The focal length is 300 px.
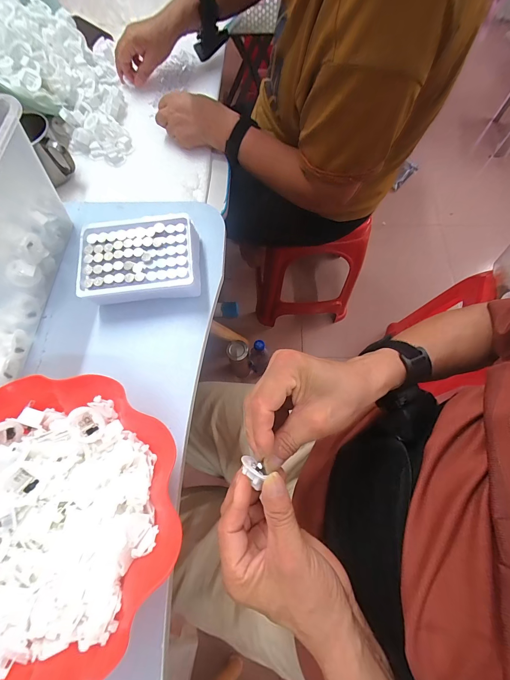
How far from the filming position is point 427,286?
1355 millimetres

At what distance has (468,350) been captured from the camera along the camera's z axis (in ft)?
1.09

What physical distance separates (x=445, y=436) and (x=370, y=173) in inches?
14.80

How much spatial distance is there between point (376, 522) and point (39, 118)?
27.43 inches

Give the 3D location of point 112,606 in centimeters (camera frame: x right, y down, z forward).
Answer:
(-10.4, 19.5, 22.1)

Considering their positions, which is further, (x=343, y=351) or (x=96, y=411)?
(x=343, y=351)

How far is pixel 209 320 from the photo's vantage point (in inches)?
14.40

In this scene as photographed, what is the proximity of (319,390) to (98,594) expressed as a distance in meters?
0.23

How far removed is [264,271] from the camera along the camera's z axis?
3.019ft

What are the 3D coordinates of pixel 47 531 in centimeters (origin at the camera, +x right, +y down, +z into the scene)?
(-17.0, 15.7, 24.8)

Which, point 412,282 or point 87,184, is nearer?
point 87,184

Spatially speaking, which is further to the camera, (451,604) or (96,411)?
(96,411)

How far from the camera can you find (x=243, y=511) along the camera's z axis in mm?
234

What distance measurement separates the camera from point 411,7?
309mm

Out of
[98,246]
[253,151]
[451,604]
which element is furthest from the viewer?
[253,151]

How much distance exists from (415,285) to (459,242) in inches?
9.72

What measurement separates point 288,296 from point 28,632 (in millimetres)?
1130

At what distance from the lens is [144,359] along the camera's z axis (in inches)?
13.84

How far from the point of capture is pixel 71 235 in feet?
1.37

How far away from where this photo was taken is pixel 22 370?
343 mm

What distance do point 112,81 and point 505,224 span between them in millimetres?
1584

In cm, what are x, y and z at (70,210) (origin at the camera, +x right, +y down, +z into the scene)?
(-26.0, -18.3, 42.7)

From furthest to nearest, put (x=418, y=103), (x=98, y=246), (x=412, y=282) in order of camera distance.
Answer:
1. (x=412, y=282)
2. (x=418, y=103)
3. (x=98, y=246)
